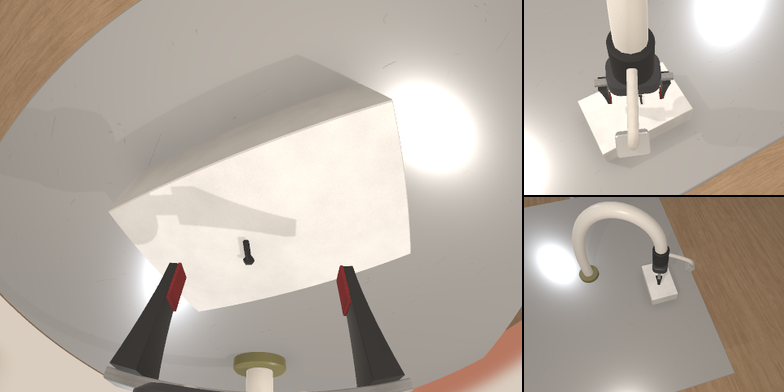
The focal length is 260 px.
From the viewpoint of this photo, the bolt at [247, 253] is sixteen centimetres away.
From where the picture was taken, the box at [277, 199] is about fourteen centimetres away.
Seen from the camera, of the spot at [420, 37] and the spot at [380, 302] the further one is the spot at [380, 302].
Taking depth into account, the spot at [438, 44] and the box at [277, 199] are sixteen centimetres apart.
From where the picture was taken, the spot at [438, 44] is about thirteen centimetres away.
